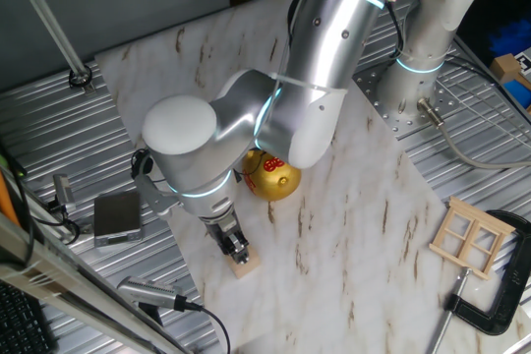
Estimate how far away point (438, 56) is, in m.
1.037
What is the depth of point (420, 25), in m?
0.972
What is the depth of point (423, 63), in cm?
105.0
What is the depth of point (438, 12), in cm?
91.8
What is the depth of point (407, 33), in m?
1.013
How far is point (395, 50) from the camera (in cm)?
109.0
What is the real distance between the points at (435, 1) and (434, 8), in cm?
1.9
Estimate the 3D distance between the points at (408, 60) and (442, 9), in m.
0.171
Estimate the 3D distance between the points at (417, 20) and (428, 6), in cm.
5.1
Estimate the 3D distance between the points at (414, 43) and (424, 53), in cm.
3.3
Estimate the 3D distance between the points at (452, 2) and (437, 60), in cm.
18.7
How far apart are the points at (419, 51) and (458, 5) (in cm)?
15.2
